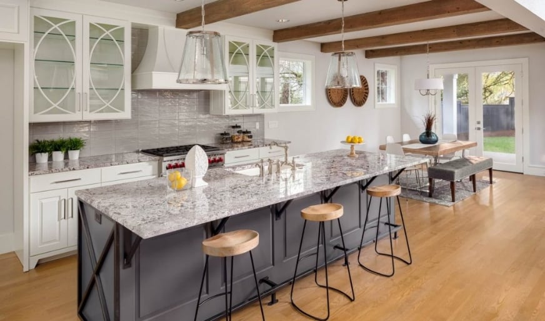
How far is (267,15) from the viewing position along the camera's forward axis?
4629 millimetres

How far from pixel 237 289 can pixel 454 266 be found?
2.00 meters

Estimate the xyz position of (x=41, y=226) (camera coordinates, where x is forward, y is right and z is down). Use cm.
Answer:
(340, -207, 59)

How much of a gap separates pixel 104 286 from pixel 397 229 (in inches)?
112

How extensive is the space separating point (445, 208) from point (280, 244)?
10.7 ft

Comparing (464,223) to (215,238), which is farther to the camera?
(464,223)

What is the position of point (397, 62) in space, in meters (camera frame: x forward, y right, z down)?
(8.84, 2.90, -2.28)

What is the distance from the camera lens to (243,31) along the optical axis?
17.1 feet

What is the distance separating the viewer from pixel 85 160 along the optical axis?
12.8ft

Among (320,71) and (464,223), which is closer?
(464,223)

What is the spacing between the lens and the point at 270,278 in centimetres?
288

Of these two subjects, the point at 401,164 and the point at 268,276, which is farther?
the point at 401,164

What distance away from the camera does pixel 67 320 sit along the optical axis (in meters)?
2.59

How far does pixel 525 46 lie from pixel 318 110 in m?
4.19

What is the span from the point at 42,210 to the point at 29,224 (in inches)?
6.0

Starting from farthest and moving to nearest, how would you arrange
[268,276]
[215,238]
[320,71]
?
[320,71], [268,276], [215,238]

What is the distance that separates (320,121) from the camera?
22.8 ft

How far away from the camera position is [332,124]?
7215mm

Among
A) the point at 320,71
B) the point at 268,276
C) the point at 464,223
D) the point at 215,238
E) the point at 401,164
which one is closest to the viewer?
the point at 215,238

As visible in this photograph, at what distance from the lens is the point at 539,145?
24.1ft

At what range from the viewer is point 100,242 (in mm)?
2359

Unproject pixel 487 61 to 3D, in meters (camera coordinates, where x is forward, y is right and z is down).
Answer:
(7.69, 4.35, -2.00)

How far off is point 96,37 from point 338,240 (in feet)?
10.3
